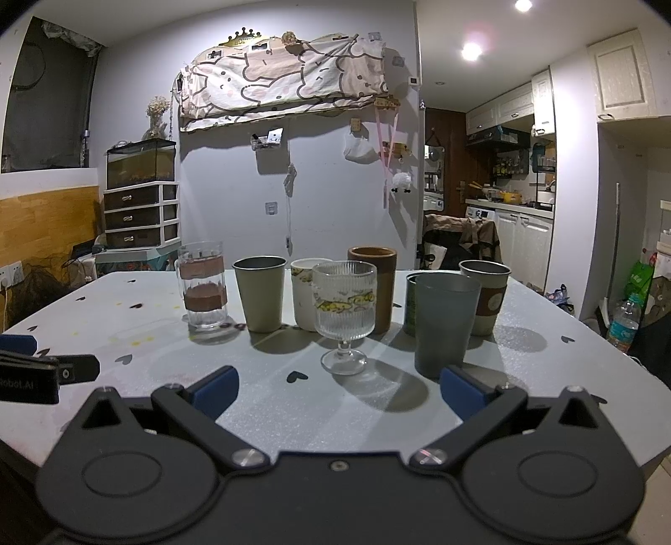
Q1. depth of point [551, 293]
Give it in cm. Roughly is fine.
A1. Approximately 159 centimetres.

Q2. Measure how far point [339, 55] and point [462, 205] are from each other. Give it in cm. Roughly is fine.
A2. Around 258 centimetres, point to point.

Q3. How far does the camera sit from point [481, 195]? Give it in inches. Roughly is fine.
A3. It's roughly 119 inches from the lens.

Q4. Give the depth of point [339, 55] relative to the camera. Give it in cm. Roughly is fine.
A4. It's about 107 centimetres away.

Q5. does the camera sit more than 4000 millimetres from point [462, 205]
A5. No

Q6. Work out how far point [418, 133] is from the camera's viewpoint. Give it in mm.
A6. Depth: 1199 millimetres.

